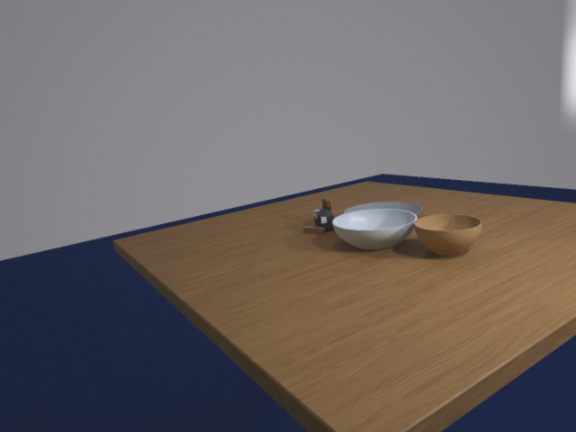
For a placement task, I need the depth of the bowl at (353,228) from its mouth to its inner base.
approximately 1.8 in
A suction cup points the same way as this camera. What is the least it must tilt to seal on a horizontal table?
approximately 77°
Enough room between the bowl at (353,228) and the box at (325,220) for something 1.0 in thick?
yep
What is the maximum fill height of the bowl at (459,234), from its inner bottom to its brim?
approximately 2.0 in
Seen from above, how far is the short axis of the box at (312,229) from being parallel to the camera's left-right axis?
approximately 51°
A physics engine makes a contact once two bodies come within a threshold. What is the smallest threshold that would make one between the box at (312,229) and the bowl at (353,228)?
approximately 2.4 in
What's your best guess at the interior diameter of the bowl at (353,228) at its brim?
approximately 6.5 in
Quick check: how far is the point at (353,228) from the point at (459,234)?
approximately 10.6 in
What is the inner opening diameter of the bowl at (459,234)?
approximately 4.4 in
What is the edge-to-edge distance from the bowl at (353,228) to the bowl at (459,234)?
approximately 0.4 in
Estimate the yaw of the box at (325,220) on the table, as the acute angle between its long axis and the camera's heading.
approximately 7°
